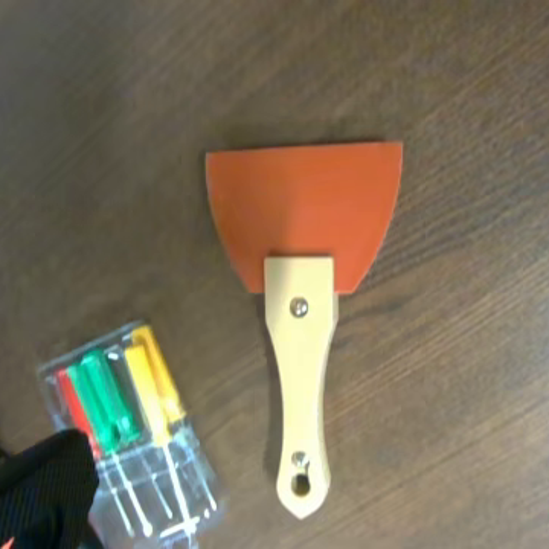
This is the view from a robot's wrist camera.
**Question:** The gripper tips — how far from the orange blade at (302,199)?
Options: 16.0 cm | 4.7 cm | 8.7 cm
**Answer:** 16.0 cm

